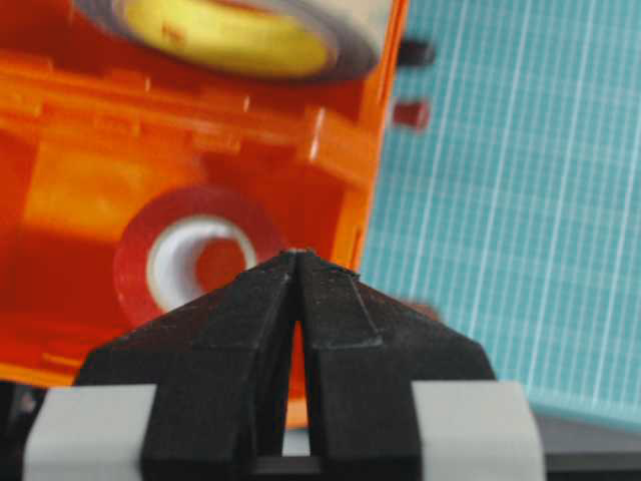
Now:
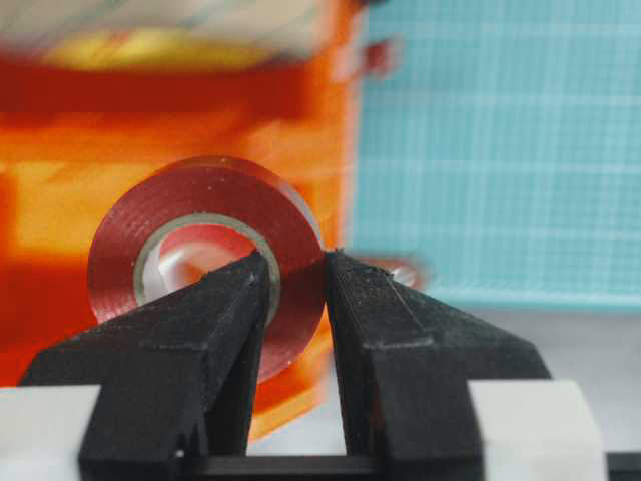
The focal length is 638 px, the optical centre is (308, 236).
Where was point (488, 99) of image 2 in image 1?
[490, 196]
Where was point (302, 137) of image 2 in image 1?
[351, 135]
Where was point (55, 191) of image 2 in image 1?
[82, 171]
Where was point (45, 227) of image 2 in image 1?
[63, 205]
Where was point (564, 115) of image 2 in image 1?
[561, 222]
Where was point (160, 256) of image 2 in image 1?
moved
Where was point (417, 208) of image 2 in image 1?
[409, 292]
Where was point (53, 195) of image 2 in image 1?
[79, 174]
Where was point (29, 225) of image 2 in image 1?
[46, 201]
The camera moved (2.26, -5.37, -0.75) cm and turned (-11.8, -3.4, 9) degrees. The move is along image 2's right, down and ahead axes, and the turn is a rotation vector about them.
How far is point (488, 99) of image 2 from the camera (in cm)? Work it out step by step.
Match in image 1: (490, 196)
Lens distortion: small
Without the rotation = (490, 196) rotated by (11.8, 3.4, -9) degrees = (520, 25)
Parallax in y = 25 - 99 = -74 px
Pixels from centre = 25 - 236 = -211 px
Depth = (focal length * move down - pixels from centre * move ahead) / parallax = (638 * (-5.37) - (-211) * (-0.75)) / (-74) = (-3426.06 - 158.25) / (-74) = -3584.31 / (-74) = 48.4 cm
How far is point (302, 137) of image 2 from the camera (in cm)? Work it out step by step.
Match in image 1: (351, 135)
Lens distortion: small
Without the rotation = (351, 135) rotated by (11.8, 3.4, -9) degrees = (365, -16)
Parallax in y = -16 - 137 = -153 px
Pixels from centre = -16 - 236 = -252 px
Depth = (focal length * move down - pixels from centre * move ahead) / parallax = (638 * (-5.37) - (-252) * (-0.75)) / (-153) = (-3426.06 - 189) / (-153) = -3615.06 / (-153) = 23.6 cm
